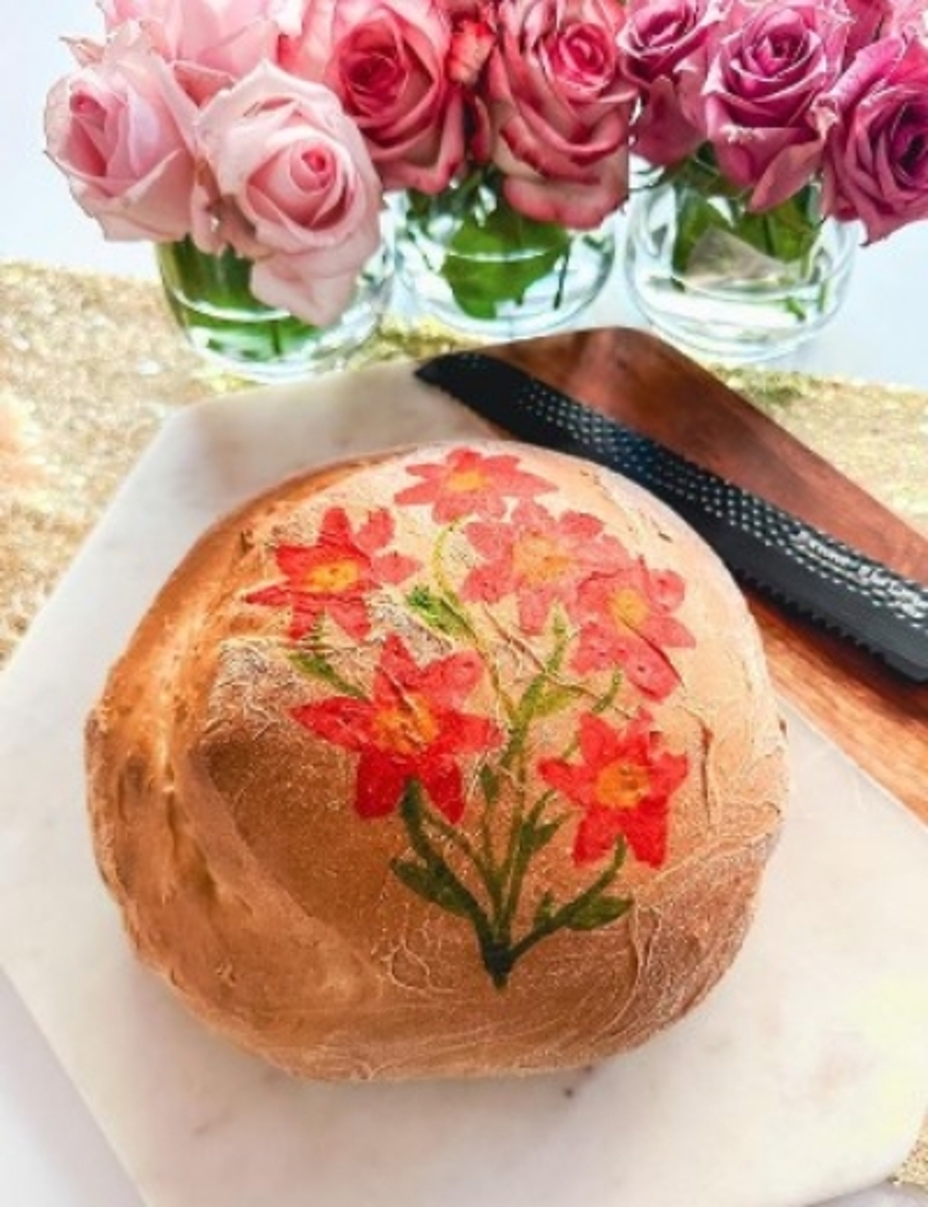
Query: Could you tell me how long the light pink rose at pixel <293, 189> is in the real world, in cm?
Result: 8.8cm
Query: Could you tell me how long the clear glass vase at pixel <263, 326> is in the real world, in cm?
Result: 7.8cm
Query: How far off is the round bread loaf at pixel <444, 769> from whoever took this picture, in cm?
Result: 82.3cm
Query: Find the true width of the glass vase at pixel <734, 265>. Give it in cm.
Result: 8.7cm
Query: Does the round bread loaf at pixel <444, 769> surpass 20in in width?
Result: No
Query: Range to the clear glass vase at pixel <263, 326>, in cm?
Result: 105.6cm
